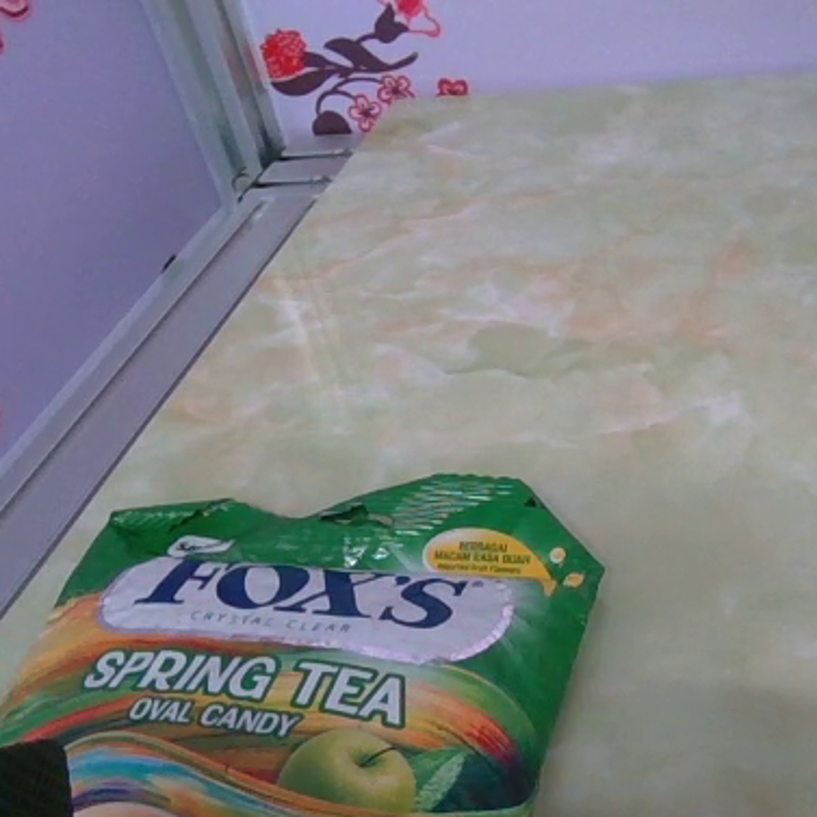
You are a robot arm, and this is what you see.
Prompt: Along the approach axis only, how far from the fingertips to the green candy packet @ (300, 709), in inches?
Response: about 2.1 inches

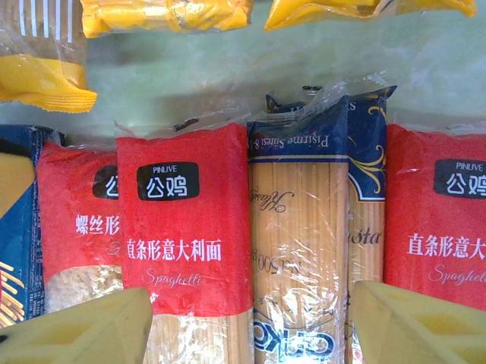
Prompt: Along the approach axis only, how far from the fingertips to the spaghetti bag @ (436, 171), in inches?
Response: about 3.2 inches

